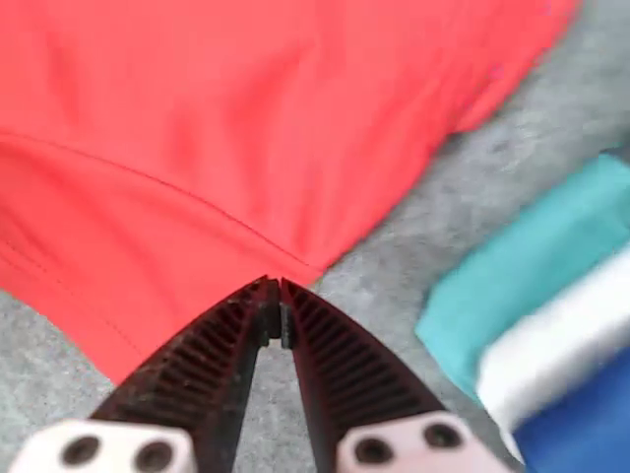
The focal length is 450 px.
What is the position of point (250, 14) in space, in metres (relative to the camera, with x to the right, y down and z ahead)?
(-0.019, -0.071, 0.147)

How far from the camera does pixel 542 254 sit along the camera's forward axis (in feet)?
0.536

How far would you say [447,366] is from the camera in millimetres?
183

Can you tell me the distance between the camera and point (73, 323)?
0.626ft

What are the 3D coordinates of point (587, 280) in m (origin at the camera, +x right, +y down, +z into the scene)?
(0.096, 0.017, 0.155)

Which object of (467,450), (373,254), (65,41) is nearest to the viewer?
(467,450)

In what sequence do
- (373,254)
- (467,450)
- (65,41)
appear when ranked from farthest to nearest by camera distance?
1. (373,254)
2. (65,41)
3. (467,450)

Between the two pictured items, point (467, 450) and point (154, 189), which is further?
point (154, 189)

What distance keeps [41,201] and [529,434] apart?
0.590 feet

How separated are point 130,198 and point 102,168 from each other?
0.014m

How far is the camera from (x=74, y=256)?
17.9 centimetres

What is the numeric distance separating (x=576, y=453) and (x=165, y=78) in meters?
0.165

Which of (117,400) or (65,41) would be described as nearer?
(117,400)

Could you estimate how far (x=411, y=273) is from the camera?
184mm

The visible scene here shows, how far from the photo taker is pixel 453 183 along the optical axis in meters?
0.171

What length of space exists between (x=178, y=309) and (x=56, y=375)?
67mm

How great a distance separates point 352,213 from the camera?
0.174 m

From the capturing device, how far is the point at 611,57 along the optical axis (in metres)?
0.156

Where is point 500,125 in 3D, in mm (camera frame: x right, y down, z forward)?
(69, -38, 163)

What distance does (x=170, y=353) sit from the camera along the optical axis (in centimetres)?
10.0

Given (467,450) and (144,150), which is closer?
(467,450)

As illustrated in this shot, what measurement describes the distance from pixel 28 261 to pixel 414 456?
0.169 metres

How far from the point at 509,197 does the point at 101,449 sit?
157 millimetres
